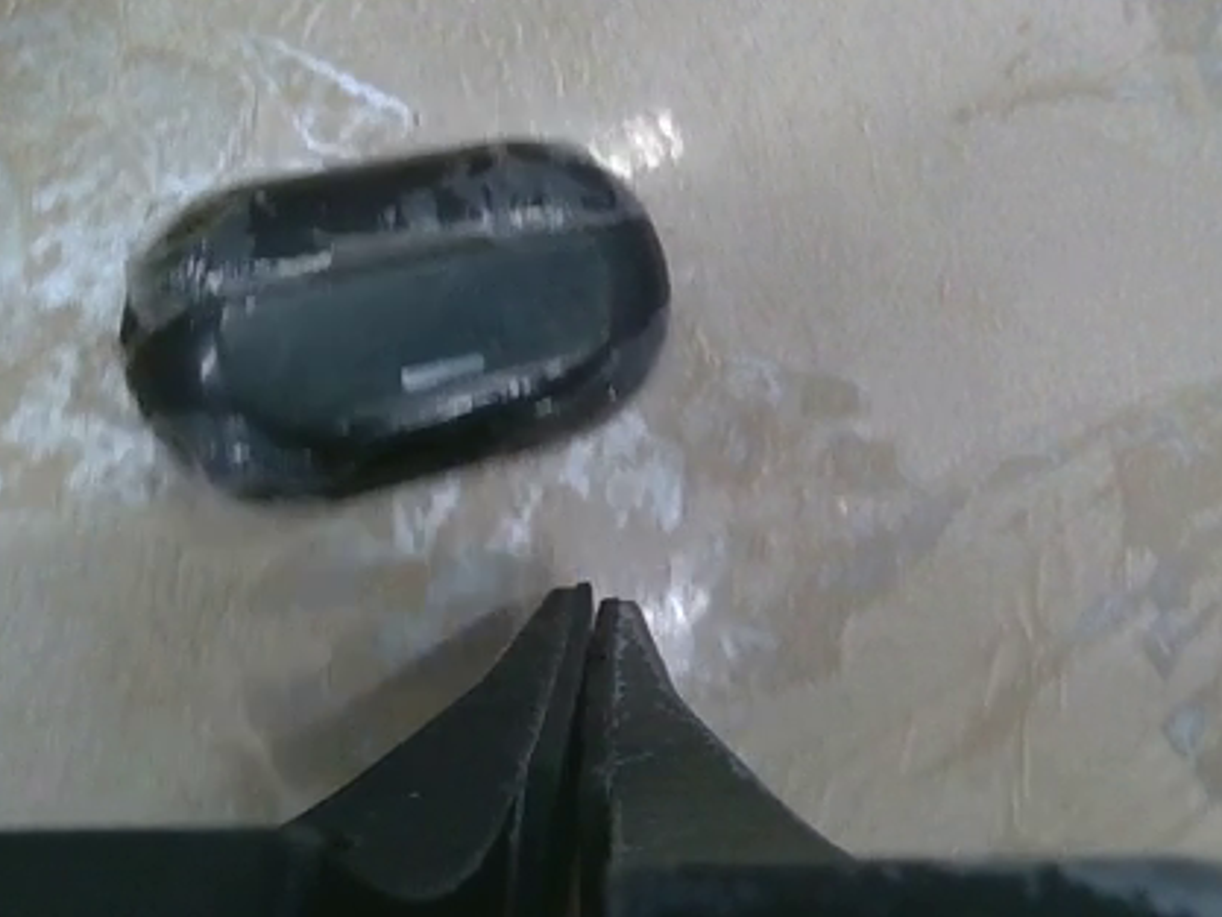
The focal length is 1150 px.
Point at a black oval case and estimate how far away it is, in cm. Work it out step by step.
Location: (353, 329)
Edges: (128, 370), (665, 275)
Span in the image = √((665 − 128)² + (370 − 275)²) = 545 px
Real span ≈ 6.4 cm
Depth = focal length × real span / span in the image = 1150 × 6.4 / 545 = 13.5 cm
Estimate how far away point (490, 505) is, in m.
0.158
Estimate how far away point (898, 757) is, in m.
0.179
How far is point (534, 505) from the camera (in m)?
0.160
